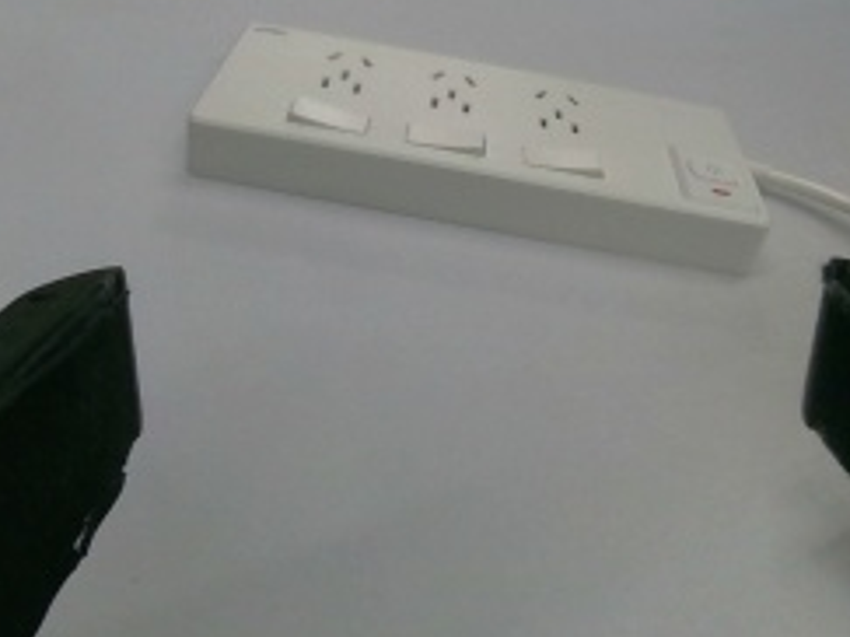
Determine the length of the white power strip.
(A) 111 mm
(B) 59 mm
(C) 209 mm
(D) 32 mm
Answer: C
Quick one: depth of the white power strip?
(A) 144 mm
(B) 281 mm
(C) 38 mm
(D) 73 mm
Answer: B
